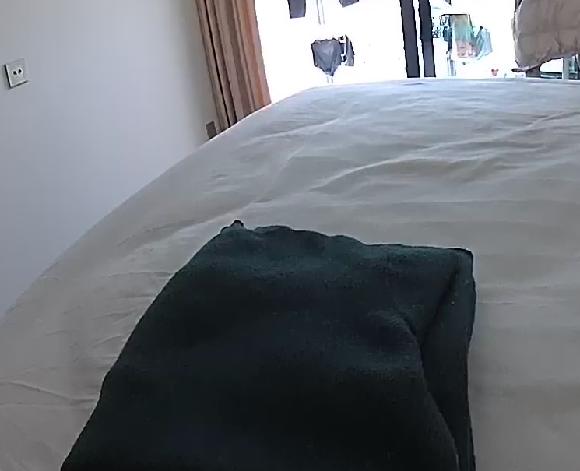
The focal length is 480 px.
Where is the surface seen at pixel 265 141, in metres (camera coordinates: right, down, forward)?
(-0.056, -0.192, 0.968)

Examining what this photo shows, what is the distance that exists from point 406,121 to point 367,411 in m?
0.823

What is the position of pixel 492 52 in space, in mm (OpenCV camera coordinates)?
(1370, -1452, 3211)

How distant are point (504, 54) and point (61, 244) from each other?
311.3 cm

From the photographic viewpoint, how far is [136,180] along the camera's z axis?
2.063 m

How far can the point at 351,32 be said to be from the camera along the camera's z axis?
359.9 centimetres

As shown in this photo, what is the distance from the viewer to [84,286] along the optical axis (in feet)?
1.757

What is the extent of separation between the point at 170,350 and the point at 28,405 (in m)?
0.163

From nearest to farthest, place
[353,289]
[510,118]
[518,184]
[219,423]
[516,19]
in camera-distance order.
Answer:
1. [219,423]
2. [353,289]
3. [518,184]
4. [510,118]
5. [516,19]

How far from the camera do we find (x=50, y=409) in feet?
1.159

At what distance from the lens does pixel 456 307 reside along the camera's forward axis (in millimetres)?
330

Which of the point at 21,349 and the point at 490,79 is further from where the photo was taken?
the point at 490,79

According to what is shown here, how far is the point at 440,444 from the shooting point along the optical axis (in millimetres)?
201

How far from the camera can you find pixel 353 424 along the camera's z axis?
9.03 inches

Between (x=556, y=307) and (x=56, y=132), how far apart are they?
5.643 ft

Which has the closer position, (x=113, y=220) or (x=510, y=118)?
(x=113, y=220)

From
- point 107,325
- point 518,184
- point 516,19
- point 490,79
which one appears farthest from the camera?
point 516,19

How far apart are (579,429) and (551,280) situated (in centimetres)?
17.3

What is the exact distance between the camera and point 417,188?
2.003ft

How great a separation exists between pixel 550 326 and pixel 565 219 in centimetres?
20.8

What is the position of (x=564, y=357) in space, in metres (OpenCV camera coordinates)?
(0.185, 0.077, 0.280)

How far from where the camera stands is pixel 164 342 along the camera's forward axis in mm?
345

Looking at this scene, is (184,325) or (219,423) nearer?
(219,423)
